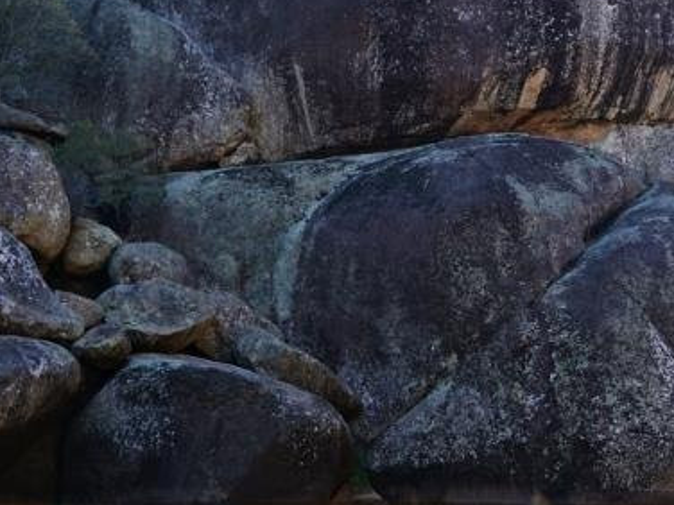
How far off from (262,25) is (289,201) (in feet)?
12.6

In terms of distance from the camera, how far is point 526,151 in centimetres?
1908

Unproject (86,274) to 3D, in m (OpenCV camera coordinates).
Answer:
(-3.10, 0.30, 18.44)

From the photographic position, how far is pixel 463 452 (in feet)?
54.5

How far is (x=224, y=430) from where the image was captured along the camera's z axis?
15.4 meters

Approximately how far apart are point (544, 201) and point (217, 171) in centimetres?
529

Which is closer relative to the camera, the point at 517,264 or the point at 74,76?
the point at 517,264

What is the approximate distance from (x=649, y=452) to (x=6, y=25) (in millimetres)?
10412

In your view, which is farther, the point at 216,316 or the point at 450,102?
the point at 450,102

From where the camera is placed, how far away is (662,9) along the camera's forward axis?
2349 cm

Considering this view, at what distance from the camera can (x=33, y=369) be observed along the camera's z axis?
14.5 meters

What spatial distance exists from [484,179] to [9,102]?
685 cm

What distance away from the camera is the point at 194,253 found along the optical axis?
65.4ft

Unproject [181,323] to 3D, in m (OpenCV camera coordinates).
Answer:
(-1.75, 0.82, 16.70)

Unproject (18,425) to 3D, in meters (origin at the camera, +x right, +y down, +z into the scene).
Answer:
(-3.09, 1.71, 14.47)

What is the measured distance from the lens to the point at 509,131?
22.7m

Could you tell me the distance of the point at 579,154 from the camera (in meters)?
19.5

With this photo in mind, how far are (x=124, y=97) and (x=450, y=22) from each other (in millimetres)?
5038

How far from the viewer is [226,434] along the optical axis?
50.4 ft

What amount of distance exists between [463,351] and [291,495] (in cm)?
312

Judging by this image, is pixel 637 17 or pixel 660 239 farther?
pixel 637 17
